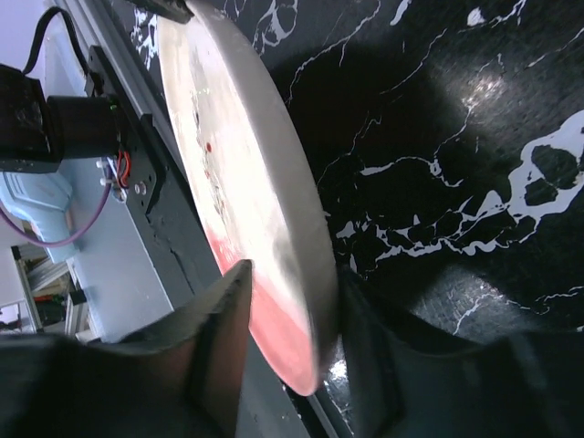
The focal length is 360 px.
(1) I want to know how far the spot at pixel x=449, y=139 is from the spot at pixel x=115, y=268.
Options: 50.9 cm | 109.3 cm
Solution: 50.9 cm
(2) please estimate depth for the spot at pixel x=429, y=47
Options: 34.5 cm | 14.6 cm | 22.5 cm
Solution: 14.6 cm
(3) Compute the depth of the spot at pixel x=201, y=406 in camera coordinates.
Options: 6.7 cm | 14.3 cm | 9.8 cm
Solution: 6.7 cm
